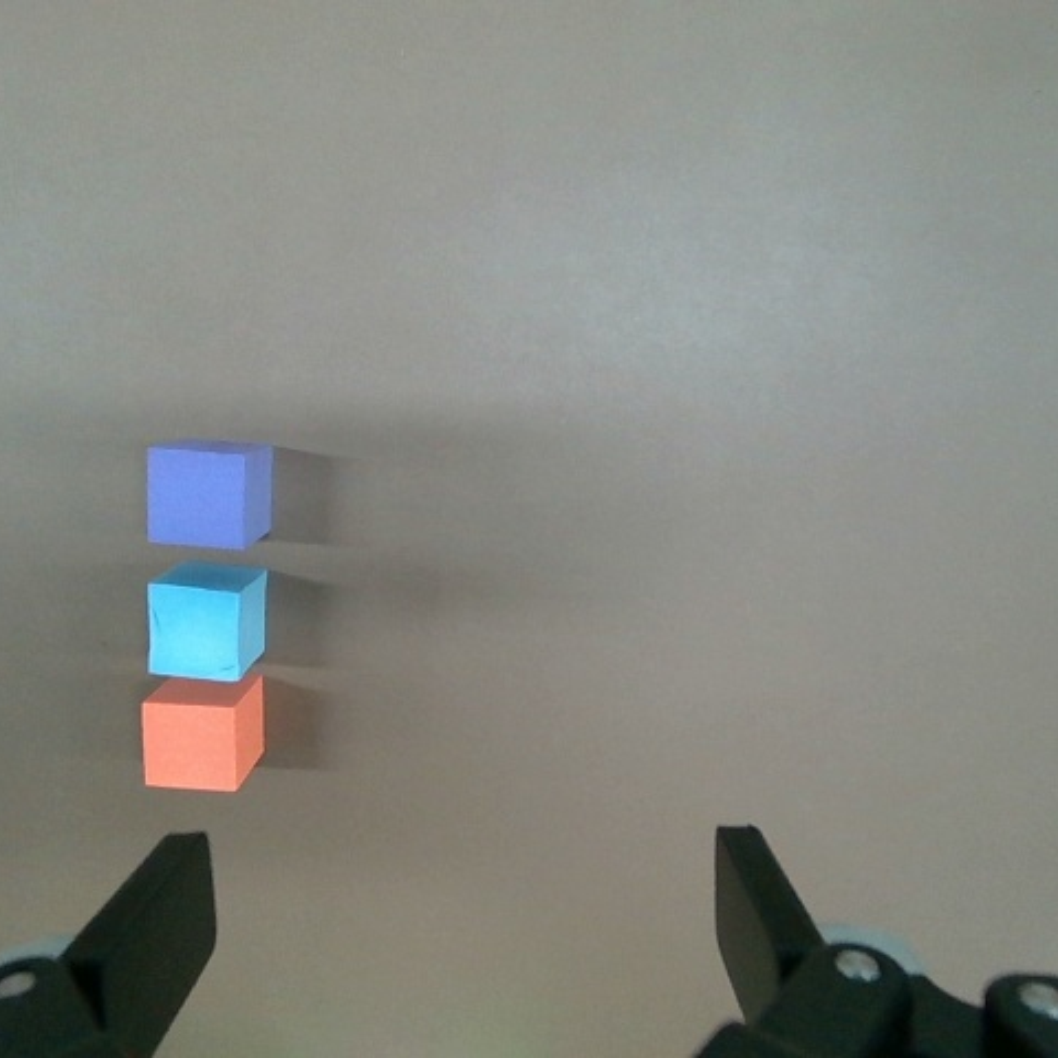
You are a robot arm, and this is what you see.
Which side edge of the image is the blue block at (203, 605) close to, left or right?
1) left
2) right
1) left
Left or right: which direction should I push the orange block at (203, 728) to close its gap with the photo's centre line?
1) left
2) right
2) right
